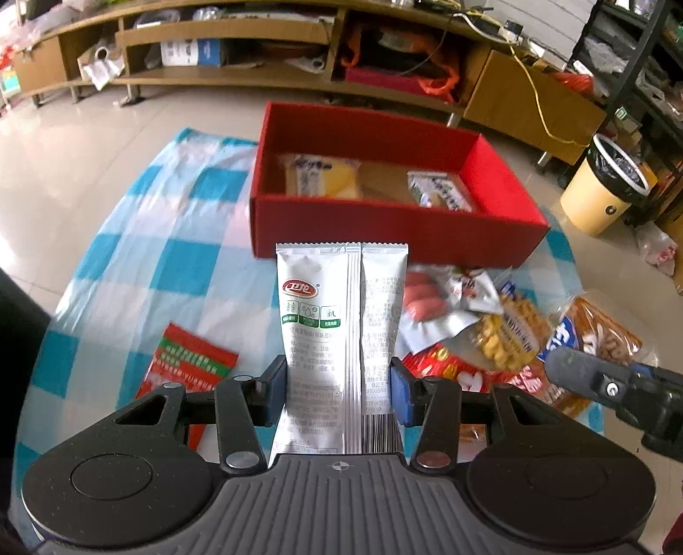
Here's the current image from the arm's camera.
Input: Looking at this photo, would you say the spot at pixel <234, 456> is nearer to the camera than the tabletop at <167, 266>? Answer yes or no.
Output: Yes
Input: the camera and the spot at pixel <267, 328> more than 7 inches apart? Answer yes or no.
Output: Yes
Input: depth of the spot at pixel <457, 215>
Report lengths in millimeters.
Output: 250 millimeters
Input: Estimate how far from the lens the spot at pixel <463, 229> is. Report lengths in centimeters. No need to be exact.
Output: 27 centimeters
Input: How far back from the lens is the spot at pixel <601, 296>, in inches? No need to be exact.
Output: 28 inches
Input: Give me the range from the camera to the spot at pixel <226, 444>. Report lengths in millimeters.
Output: 63 millimeters
